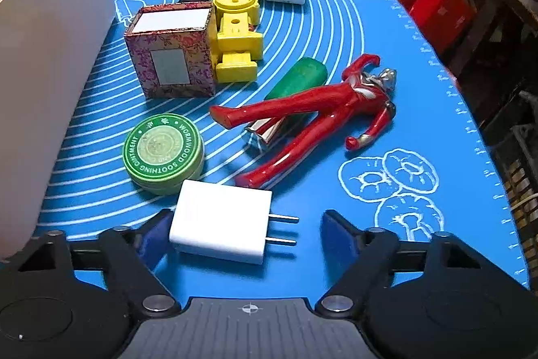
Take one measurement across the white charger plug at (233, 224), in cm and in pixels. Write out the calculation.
Actual size ≈ 3.7 cm
Edge pixels: (229, 260), (239, 187)
Size in the image = √((239 - 229)² + (260 - 187)²) = 74 px
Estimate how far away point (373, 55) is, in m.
0.234
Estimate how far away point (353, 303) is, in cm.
5.8
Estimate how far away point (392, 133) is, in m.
0.200
